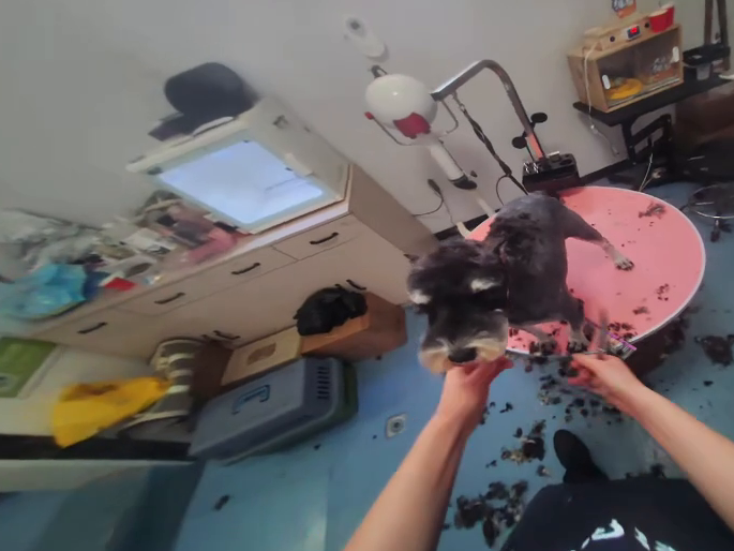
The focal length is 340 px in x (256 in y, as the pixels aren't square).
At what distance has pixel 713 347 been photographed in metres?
0.957

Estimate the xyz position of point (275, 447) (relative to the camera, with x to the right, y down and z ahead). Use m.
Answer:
(-0.377, 1.125, 2.233)

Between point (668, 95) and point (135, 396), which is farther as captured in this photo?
point (135, 396)

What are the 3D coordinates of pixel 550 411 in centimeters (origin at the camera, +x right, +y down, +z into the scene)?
(68.7, 73.4, 127.6)

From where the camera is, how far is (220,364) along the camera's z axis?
9.037ft

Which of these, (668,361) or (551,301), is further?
(668,361)

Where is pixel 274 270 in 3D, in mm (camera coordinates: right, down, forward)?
(-397, -42, 2023)

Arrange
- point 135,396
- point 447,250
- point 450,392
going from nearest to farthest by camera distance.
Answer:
point 447,250, point 450,392, point 135,396

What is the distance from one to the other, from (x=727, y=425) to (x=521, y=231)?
1.243 metres

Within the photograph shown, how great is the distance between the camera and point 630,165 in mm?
1456

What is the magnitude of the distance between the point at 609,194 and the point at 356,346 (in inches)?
66.55

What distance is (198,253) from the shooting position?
2.129 meters

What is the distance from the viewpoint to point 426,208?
209.0 centimetres

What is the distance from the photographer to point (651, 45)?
0.910 metres

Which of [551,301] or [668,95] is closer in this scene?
[551,301]

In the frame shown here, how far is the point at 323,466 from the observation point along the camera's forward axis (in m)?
2.117

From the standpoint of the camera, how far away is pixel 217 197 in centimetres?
218.4

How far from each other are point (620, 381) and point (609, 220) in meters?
0.639

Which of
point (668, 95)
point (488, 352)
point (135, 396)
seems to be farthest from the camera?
point (135, 396)

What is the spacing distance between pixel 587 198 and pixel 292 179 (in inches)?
66.33

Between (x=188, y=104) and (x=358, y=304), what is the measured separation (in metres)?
1.284

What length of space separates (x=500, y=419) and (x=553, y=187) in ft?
4.168

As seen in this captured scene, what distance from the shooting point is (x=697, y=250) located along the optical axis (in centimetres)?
56.0
